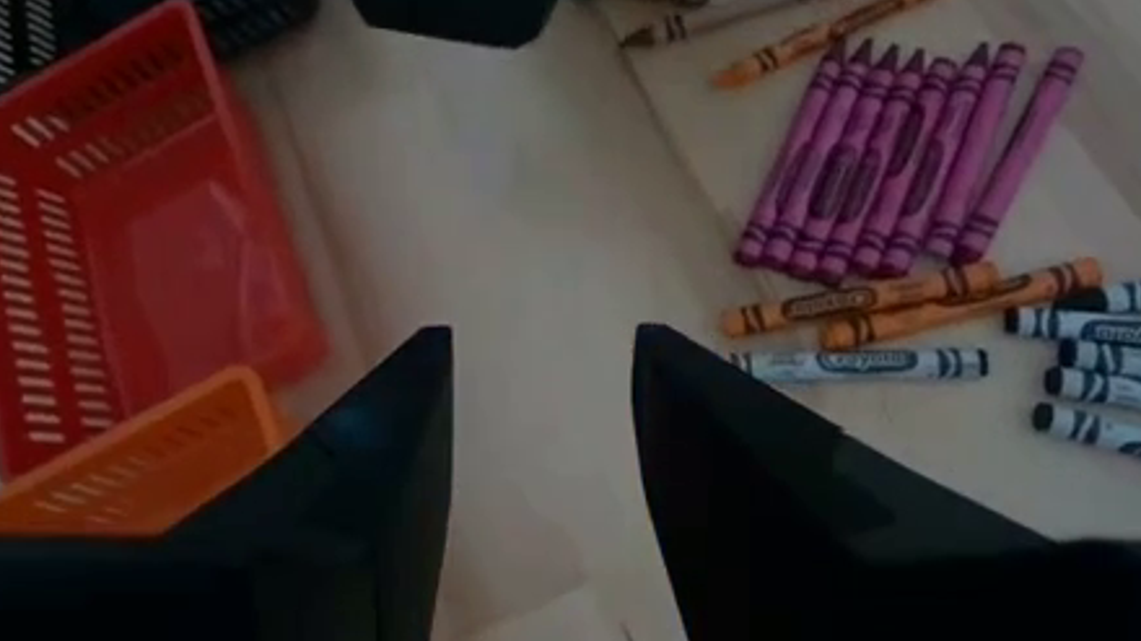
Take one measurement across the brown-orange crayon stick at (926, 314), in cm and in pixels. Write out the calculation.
Physical size: about 8.5 cm
Edge pixels: (820, 341), (1101, 271)
Apparent size = sqrt((1101 - 820)^2 + (341 - 271)^2) = 290 px
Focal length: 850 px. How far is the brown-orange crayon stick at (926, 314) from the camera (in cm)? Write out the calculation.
Depth = focal length * physical size / apparent size = 850 * 8.5 / 290 = 24.9 cm
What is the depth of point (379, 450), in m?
0.072
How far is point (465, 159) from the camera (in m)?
0.332
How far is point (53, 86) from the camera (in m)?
0.332
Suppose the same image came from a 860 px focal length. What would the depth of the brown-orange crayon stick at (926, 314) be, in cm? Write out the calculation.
Depth = focal length * physical size / apparent size = 860 * 8.5 / 290 = 25.2 cm
